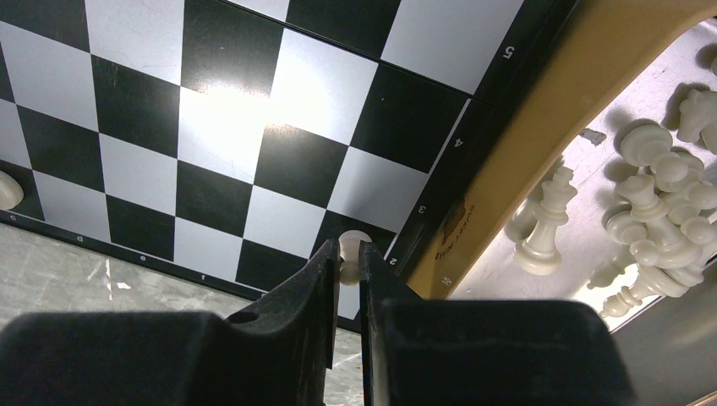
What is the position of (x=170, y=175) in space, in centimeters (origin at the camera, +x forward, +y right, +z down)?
(15.2, -8.1, -1.1)

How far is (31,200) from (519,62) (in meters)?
0.216

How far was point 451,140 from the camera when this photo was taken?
131 millimetres

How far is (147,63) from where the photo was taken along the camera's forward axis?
0.126 metres

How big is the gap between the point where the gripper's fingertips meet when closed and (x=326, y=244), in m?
0.011

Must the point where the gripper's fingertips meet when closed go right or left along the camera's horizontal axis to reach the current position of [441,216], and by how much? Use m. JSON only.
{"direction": "right", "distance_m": 0.037}

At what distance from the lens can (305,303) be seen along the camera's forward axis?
0.085m

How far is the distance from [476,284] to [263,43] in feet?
0.487

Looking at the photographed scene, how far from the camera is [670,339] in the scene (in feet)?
0.546

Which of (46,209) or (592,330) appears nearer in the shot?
(592,330)

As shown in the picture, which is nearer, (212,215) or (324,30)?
(324,30)

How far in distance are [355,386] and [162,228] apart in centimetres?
17.7

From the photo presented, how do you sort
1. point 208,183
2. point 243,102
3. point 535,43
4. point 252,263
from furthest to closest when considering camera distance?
point 252,263
point 208,183
point 243,102
point 535,43

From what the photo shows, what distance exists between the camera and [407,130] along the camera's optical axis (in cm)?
13.0

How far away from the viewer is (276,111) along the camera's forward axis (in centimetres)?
13.1

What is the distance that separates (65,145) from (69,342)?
0.508ft

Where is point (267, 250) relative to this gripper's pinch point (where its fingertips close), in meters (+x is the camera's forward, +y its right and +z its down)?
(0.023, -0.040, 0.004)

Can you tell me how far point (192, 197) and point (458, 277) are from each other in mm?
115

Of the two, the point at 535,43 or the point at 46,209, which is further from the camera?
the point at 46,209

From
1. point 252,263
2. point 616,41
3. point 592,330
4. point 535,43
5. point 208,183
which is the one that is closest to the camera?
point 592,330

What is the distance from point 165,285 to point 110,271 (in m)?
0.034

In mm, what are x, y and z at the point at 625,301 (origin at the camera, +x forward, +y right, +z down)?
(166, 119, 46)

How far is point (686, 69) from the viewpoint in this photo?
12.1 centimetres

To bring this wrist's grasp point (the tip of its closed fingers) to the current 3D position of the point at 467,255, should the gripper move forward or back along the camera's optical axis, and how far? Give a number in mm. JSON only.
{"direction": "back", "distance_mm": 29}

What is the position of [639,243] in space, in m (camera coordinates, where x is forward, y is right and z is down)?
(0.146, 0.111, 0.017)

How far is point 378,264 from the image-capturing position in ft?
0.386

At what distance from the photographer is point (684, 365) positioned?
0.157 meters
